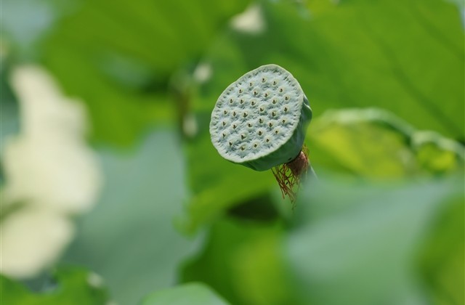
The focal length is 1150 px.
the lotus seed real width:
9.0 centimeters
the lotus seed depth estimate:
98.5 centimeters
